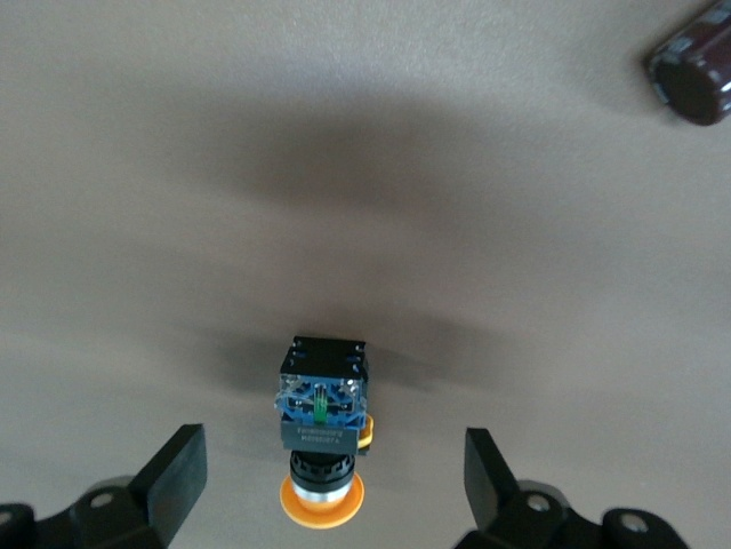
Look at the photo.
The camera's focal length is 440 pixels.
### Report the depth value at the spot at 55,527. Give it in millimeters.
About 103 mm

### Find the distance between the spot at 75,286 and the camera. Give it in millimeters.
About 190 mm

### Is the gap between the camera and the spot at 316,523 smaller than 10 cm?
No

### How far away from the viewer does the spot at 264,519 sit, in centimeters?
About 24.2 cm

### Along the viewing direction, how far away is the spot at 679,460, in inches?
About 8.4 in

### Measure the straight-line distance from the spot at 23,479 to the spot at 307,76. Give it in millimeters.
About 257 mm

